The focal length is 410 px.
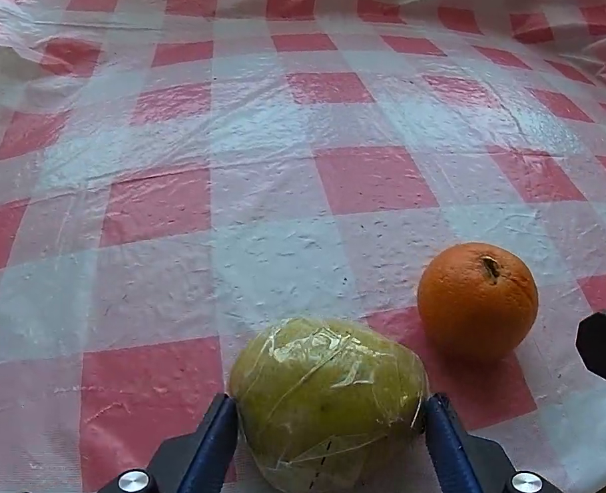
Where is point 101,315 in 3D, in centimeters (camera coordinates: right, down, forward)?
(-8.5, 2.6, 15.6)

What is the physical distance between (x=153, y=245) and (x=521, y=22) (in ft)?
1.890

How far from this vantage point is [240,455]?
4.74 inches

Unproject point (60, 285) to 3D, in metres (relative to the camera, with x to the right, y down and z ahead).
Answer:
(-0.113, 0.014, 0.166)

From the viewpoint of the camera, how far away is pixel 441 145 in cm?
24.5

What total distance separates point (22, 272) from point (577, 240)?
0.296 meters

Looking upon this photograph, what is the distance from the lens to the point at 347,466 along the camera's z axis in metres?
0.097

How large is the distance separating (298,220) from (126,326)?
91mm

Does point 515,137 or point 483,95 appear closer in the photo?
point 515,137

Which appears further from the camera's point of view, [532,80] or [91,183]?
[532,80]

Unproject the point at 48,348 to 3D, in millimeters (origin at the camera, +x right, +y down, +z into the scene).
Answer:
(-107, 38, 144)

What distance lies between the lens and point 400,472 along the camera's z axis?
0.116m

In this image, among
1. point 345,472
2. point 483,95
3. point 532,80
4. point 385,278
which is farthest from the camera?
point 532,80

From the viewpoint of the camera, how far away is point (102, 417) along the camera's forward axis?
12.6cm

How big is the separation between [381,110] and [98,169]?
18.8cm

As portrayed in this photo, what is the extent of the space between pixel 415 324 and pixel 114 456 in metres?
0.125

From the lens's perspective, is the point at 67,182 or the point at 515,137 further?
the point at 515,137

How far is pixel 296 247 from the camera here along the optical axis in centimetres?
18.2

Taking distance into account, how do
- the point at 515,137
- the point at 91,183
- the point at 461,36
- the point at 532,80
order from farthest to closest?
the point at 461,36 > the point at 532,80 > the point at 515,137 > the point at 91,183

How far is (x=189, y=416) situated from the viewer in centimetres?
12.9

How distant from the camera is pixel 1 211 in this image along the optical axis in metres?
0.202

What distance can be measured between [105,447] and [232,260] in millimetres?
93

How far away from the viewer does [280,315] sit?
15.8 cm
